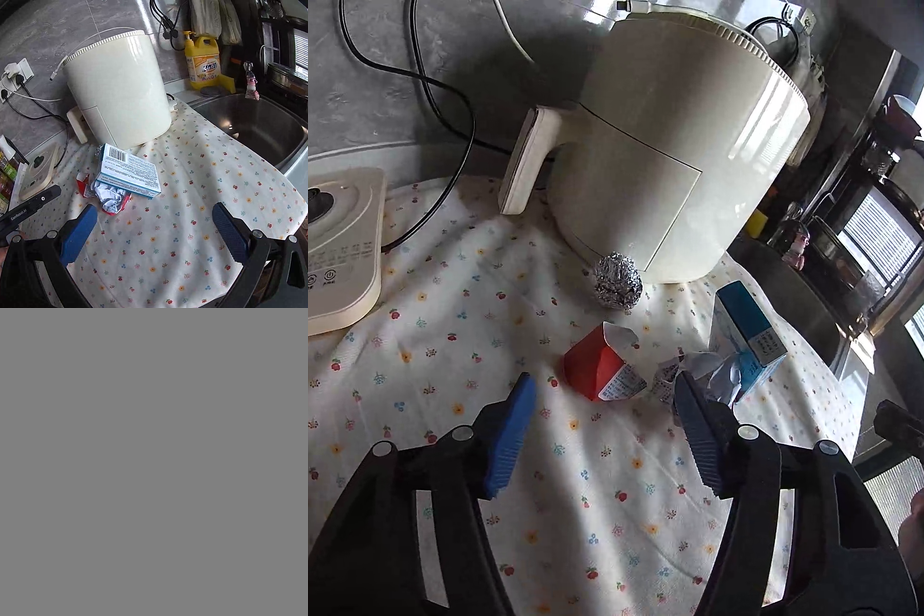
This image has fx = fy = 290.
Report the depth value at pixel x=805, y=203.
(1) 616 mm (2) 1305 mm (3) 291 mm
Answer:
1
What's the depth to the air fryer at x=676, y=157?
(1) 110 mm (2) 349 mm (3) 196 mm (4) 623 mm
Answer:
3
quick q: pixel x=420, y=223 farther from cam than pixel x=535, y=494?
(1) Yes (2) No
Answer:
1
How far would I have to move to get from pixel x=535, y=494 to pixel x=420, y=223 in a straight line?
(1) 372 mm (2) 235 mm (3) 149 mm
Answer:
2
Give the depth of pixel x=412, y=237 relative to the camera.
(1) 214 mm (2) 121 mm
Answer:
1
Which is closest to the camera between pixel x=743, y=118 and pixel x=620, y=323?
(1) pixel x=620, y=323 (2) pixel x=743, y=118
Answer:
2
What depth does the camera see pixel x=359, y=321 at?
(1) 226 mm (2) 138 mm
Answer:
2
